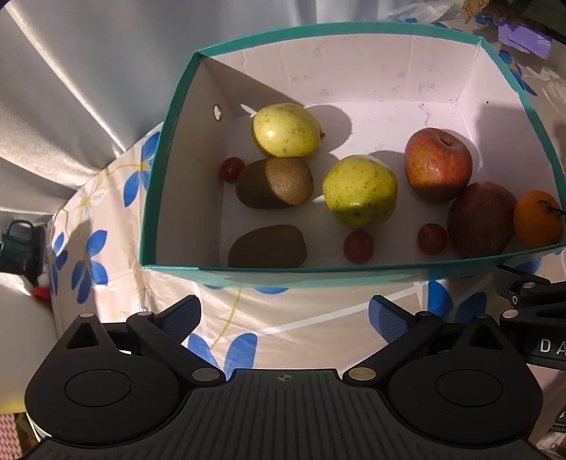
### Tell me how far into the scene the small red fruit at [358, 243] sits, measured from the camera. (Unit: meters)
Somewhere near 0.208 meters.

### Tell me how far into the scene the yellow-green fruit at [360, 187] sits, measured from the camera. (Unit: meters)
Somewhere near 0.179 meters.

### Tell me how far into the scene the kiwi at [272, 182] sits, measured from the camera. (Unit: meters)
Somewhere near 0.219 meters.

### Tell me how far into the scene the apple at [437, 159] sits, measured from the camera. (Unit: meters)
Somewhere near 0.176 meters.

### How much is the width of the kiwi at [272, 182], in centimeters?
Somewhere near 4.4 centimeters.

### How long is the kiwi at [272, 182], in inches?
It comes to about 2.7 inches.

